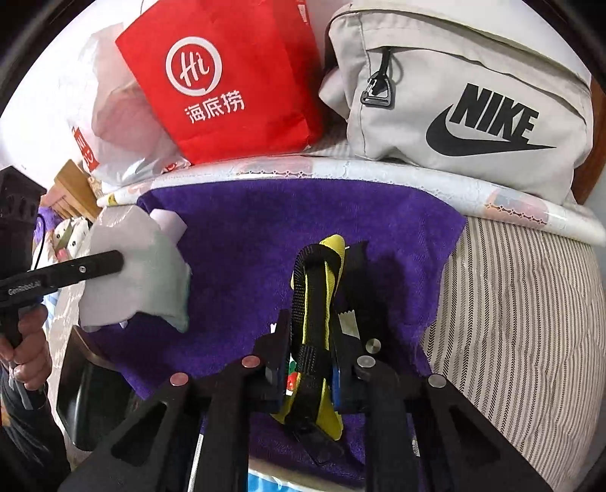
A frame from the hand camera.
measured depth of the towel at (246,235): 9 inches
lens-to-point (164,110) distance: 9 inches
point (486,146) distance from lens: 6 inches
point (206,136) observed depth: 11 inches
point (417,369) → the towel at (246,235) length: 7 inches
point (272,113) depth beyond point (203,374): 3 inches
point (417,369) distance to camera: 4 inches
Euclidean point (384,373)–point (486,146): 8 inches
